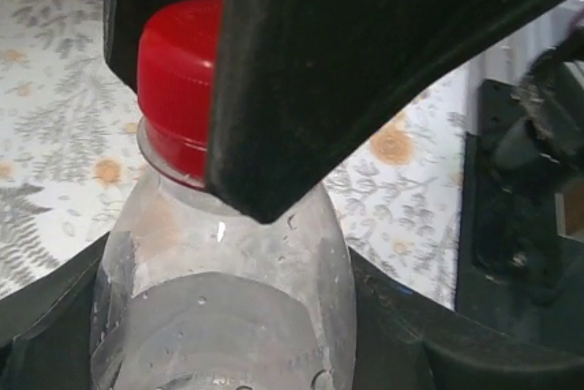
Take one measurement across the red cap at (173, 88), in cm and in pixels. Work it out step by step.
Physical size ≈ 2.4 cm
Endpoints: (165, 161), (183, 2)
Size in the image = √((183 - 165)² + (161 - 2)²) = 160 px
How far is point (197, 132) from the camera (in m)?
0.074
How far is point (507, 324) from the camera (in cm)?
39.0
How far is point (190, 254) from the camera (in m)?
0.091
